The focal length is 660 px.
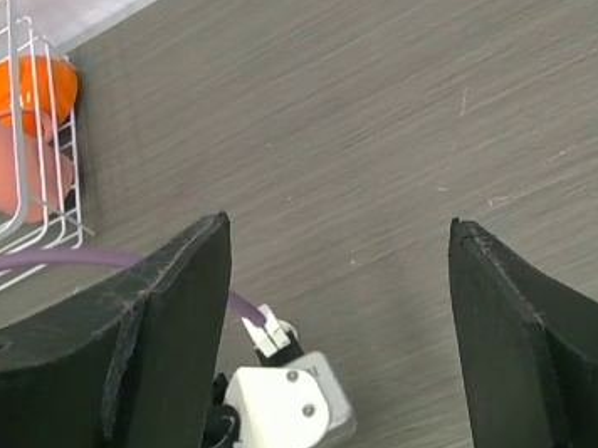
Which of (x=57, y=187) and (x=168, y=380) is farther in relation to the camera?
(x=57, y=187)

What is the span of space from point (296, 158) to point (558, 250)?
0.250m

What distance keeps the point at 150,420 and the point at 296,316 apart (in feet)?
1.541

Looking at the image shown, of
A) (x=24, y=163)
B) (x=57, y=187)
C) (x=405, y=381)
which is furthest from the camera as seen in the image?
(x=57, y=187)

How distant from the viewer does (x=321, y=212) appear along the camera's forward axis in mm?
582

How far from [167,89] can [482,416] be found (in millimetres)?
663

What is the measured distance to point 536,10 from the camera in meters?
0.541

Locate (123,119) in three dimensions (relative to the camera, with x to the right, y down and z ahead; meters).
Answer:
(-0.195, -0.117, 0.740)

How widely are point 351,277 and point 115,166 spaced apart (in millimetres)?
316

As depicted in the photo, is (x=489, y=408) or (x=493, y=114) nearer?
(x=489, y=408)

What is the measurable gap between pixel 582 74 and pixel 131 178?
45.5cm

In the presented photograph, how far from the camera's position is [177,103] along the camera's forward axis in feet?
2.327

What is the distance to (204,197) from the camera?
0.651 metres

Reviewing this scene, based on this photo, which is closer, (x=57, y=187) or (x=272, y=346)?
(x=272, y=346)

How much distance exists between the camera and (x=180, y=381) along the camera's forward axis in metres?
0.114

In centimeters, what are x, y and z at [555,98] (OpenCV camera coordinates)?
(20.7, -10.1, 51.1)

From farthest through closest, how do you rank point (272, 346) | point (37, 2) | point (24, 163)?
point (37, 2)
point (24, 163)
point (272, 346)

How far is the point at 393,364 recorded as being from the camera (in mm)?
512

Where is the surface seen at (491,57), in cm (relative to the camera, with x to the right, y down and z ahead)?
(16.7, -14.4, 54.9)

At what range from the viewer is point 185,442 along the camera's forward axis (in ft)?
0.389

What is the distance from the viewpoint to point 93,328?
86 millimetres

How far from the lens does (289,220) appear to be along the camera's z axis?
1.956 ft

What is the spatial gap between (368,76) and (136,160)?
0.269m
